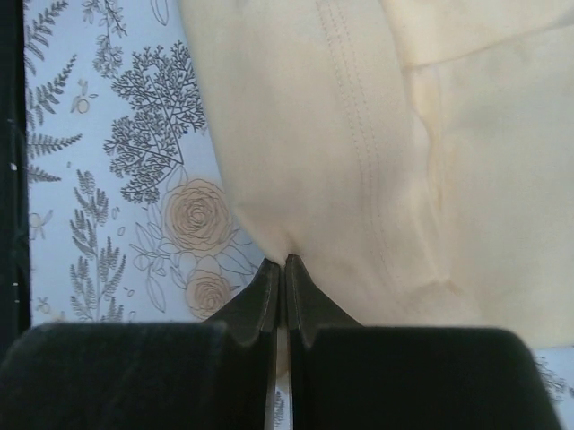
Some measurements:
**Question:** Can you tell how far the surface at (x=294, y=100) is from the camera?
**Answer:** 5.5 in or so.

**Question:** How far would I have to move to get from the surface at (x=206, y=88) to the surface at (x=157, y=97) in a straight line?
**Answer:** I'd say 1.8 in.

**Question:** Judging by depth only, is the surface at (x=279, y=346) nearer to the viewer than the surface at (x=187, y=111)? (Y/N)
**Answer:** Y.

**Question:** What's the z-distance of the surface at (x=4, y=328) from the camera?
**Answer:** About 8.5 in.

